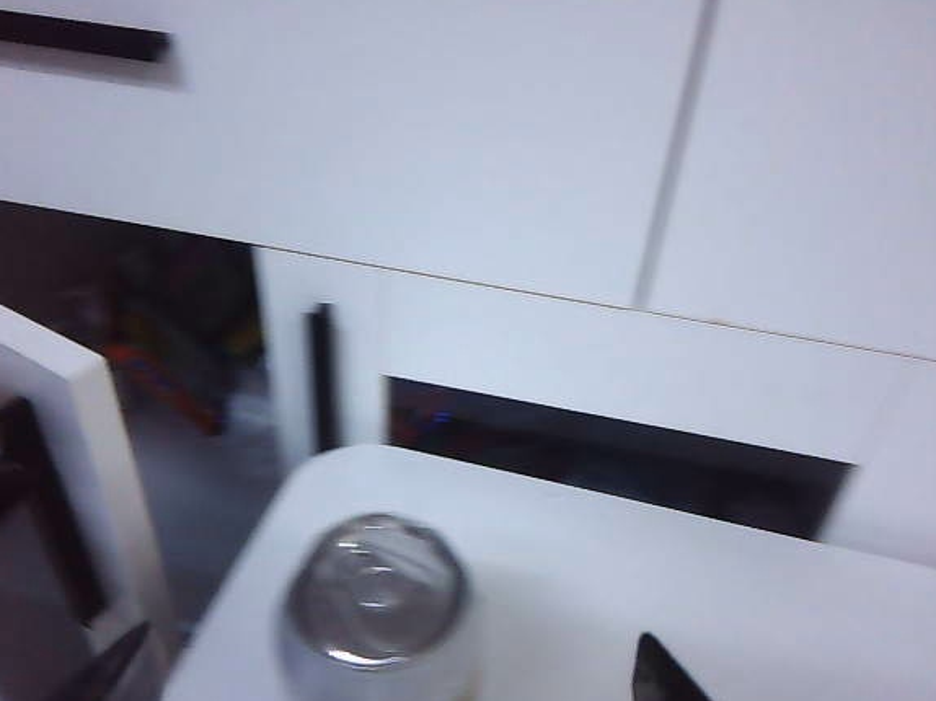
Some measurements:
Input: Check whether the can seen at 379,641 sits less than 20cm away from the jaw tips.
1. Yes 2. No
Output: 1.
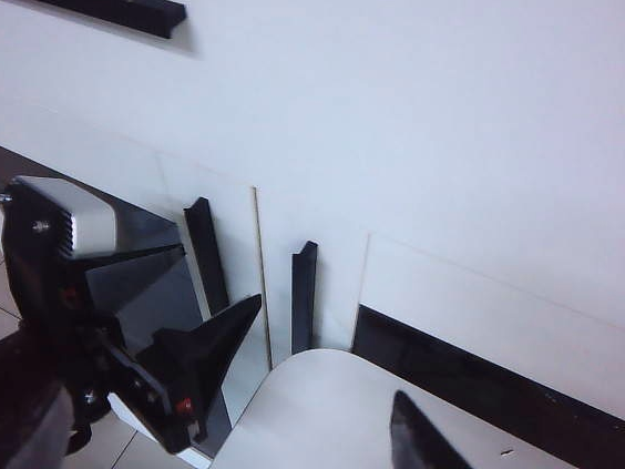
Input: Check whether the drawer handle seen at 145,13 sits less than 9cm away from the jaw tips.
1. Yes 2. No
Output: 2.
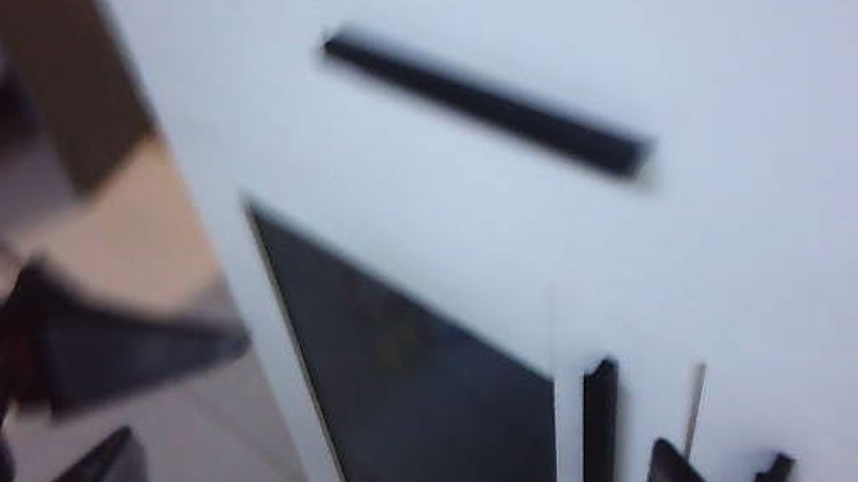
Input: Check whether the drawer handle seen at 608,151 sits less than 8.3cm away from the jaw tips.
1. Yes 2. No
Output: 2.
